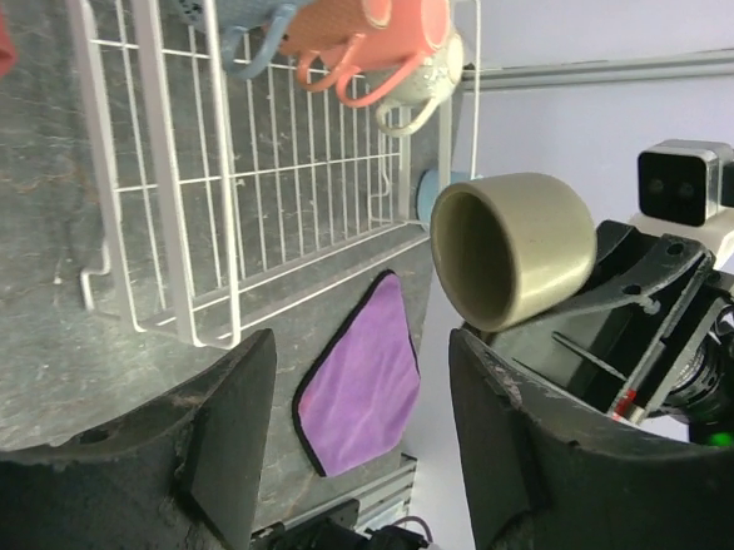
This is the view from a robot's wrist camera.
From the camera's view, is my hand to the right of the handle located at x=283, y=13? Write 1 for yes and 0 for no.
1
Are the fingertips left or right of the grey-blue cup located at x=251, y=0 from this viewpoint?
right
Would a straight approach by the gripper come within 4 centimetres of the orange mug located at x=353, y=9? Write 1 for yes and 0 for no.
1
